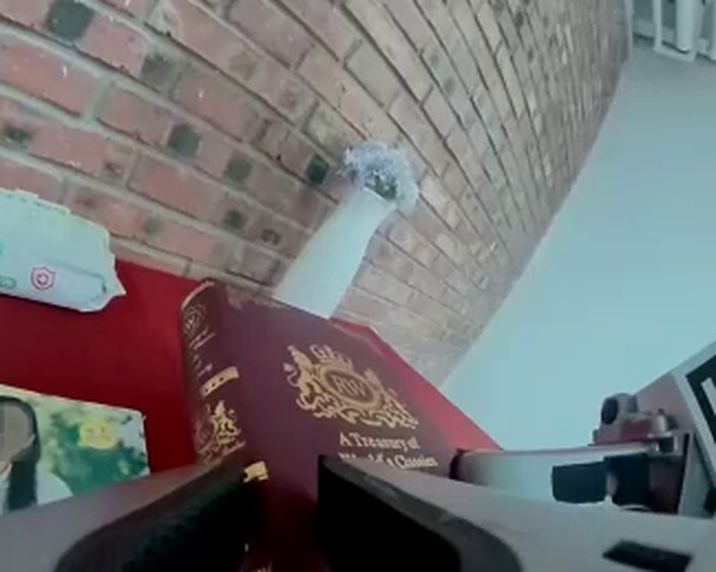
Operator: From this vantage point, how far off is pixel (573, 226)?
Robot: 147 centimeters.
Operator: Which sits in front relative to the camera, the book at (323, 400) or pixel (390, 297)?
Robot: The book at (323, 400).
Operator: How far is it from pixel (261, 27) over to the book at (323, 400)?
Robot: 42 centimeters.
Operator: does pixel (549, 398) sit further than 300 centimeters away from the lens
(Y/N)
Robot: N.
